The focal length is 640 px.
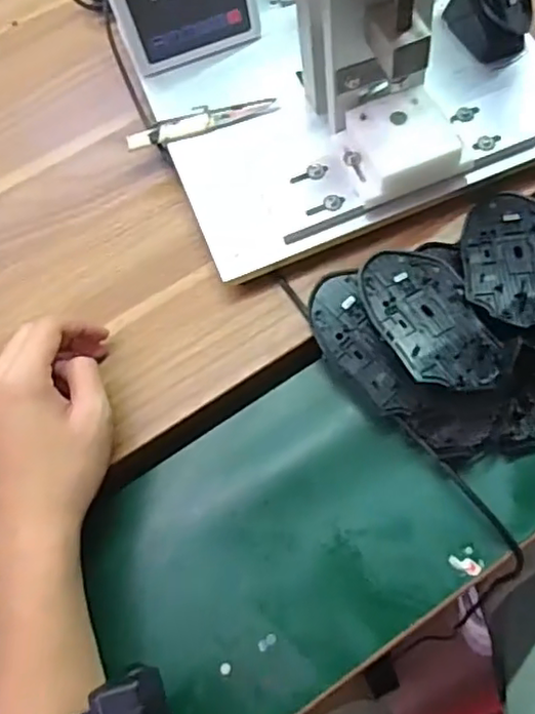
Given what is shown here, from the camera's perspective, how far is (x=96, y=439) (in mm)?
395

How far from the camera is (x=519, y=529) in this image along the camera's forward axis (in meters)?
0.412

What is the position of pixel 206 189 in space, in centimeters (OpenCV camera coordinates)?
(-4.5, -12.4, 46.7)

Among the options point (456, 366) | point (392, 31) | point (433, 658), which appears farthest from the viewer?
point (433, 658)

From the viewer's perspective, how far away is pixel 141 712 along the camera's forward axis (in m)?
0.335

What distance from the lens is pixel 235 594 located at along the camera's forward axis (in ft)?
1.364

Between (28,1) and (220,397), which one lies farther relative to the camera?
(28,1)

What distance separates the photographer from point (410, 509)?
425 millimetres

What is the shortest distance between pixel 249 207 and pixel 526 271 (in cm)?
19.8

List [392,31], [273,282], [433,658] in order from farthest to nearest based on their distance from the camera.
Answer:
[433,658] > [273,282] > [392,31]

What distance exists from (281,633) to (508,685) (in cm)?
27.7

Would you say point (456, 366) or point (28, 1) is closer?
point (456, 366)

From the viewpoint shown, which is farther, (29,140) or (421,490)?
(29,140)

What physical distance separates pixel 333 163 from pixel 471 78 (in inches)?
5.85

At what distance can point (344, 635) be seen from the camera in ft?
1.325

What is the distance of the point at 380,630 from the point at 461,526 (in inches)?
3.18

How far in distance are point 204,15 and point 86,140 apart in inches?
5.64

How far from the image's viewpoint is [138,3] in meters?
0.460

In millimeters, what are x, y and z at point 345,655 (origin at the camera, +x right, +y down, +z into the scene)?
(48, 178, 401)

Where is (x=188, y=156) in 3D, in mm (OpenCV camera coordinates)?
(-60, -153, 481)

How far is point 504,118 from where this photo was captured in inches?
18.05

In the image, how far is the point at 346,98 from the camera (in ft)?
1.413

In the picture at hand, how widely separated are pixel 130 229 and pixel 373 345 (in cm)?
20.9
